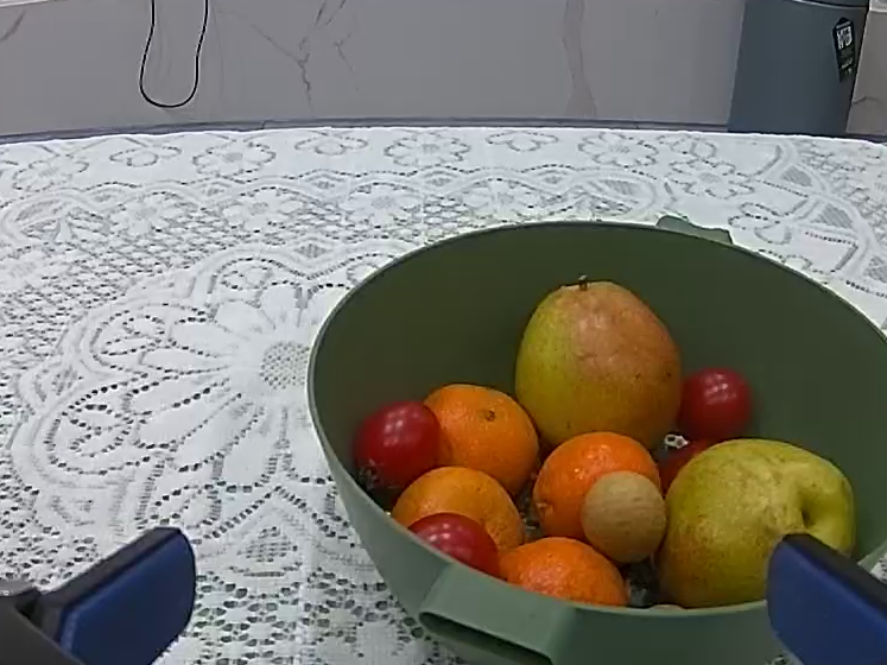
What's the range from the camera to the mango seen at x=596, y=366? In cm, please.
Close to 31.8 centimeters.

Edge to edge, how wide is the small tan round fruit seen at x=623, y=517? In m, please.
0.026 meters wide.

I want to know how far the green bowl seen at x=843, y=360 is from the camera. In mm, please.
The green bowl seen at x=843, y=360 sits about 308 millimeters away.

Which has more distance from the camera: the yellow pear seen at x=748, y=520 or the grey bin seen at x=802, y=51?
The grey bin is the more distant one.

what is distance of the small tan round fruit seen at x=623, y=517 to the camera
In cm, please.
26.5 centimeters, roughly.

